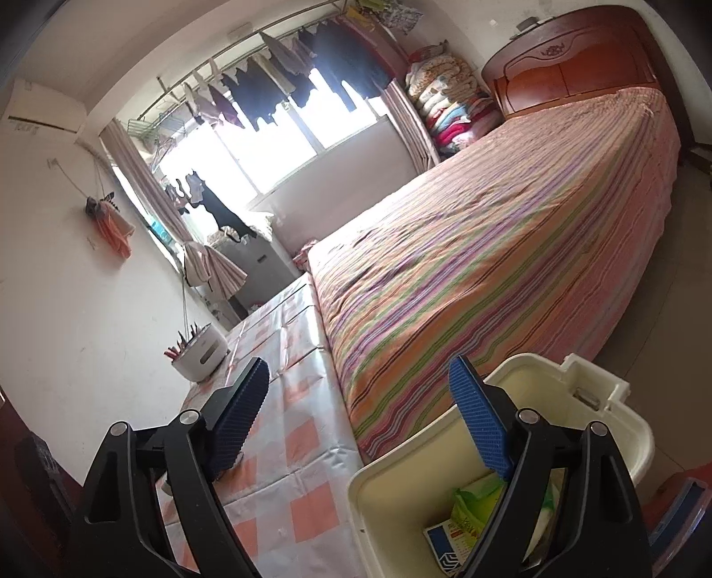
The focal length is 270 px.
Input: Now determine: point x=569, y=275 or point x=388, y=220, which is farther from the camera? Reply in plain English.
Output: Seen from the camera, of point x=569, y=275 and point x=388, y=220 the further one is point x=388, y=220.
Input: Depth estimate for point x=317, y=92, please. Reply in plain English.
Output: The distance between the camera and point x=317, y=92 comes out to 205.2 centimeters.
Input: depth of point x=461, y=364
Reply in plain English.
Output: In this image, the depth of point x=461, y=364 is roughly 10.0 centimeters.
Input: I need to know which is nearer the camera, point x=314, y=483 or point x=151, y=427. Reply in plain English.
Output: Looking at point x=314, y=483 and point x=151, y=427, the camera sits closer to point x=314, y=483.
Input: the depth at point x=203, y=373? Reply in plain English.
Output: Relative to the camera, point x=203, y=373 sits at a depth of 73.2 centimeters.
